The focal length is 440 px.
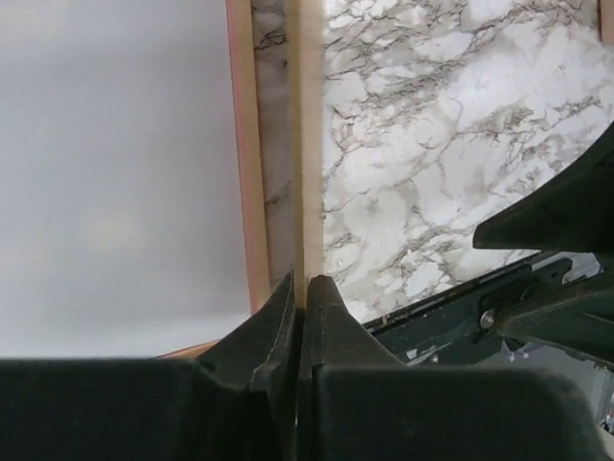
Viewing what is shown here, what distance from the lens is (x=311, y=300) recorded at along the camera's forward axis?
115 mm

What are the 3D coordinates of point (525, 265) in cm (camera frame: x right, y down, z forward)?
(31.6, 5.0, 62.1)

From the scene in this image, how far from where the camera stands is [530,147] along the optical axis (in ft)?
1.790

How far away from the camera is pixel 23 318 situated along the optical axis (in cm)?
33.7

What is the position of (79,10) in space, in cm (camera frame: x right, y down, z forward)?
(-14.8, -14.4, 29.2)

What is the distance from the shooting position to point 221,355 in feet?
0.263

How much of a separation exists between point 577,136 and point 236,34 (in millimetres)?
495

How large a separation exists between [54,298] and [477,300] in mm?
493

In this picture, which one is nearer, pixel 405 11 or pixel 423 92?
pixel 405 11

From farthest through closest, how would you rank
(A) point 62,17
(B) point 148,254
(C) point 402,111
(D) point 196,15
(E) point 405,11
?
(C) point 402,111
(E) point 405,11
(B) point 148,254
(D) point 196,15
(A) point 62,17

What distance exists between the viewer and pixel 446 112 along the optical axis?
0.464 metres

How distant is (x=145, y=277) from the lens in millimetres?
371

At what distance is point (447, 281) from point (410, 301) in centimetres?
6.1

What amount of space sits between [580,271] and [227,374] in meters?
0.776

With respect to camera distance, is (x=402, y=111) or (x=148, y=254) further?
(x=402, y=111)

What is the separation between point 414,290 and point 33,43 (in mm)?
434

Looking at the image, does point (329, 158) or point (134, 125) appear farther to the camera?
point (329, 158)

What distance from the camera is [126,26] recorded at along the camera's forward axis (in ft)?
1.007

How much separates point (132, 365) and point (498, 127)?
548 mm

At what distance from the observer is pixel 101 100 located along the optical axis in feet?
1.033

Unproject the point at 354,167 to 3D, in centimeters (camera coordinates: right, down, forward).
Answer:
(4.7, -6.2, 43.1)

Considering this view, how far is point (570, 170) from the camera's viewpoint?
0.250 meters

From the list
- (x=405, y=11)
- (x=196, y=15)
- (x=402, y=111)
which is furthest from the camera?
(x=402, y=111)
